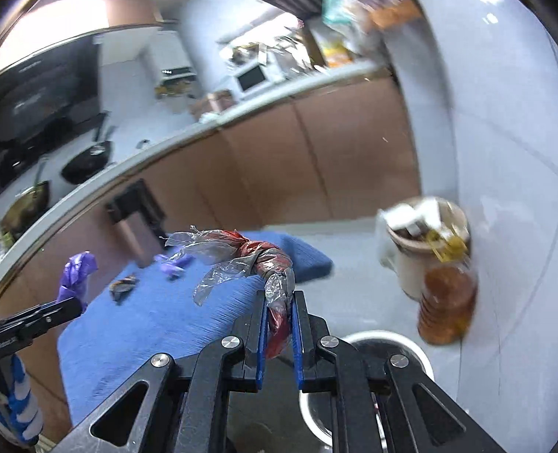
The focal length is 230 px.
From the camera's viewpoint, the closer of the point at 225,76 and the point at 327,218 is the point at 327,218.
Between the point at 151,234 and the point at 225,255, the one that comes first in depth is the point at 225,255.
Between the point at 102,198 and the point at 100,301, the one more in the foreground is the point at 100,301.
